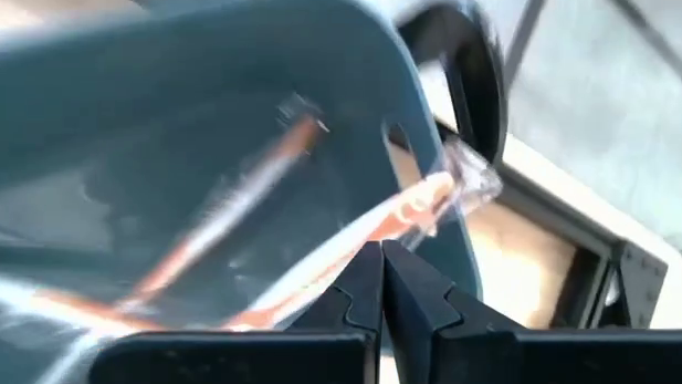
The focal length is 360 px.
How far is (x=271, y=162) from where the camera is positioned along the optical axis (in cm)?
16.7

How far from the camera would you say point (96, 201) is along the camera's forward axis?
5.80 inches

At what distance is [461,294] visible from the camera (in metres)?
0.069

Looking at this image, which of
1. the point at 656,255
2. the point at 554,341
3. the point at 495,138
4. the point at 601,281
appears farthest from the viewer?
the point at 656,255

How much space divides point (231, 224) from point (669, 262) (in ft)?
1.251

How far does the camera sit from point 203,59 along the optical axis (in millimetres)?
125

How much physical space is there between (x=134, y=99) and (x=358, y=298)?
0.115 meters

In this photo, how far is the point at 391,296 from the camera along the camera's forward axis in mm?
85

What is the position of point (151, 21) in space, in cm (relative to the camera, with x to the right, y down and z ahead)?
(-5.3, -4.7, 10.0)

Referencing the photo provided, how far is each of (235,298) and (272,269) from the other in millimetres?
21

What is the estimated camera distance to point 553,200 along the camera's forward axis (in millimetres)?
235

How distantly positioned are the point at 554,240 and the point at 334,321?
25.4 cm

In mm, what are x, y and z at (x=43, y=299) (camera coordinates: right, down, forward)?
(-113, 41, 139)

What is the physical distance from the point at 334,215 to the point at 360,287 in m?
0.109

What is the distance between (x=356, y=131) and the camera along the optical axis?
6.29 inches

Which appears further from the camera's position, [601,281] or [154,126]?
[601,281]

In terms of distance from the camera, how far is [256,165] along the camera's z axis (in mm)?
166

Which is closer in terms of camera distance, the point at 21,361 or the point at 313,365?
the point at 313,365

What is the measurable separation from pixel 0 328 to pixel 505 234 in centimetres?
26.1

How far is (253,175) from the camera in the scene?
0.166 meters

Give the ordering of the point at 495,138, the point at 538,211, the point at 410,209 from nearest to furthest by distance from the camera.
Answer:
the point at 410,209 < the point at 495,138 < the point at 538,211

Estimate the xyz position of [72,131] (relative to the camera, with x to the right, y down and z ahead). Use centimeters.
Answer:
(-10.0, -2.3, 13.5)

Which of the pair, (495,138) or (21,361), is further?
(495,138)
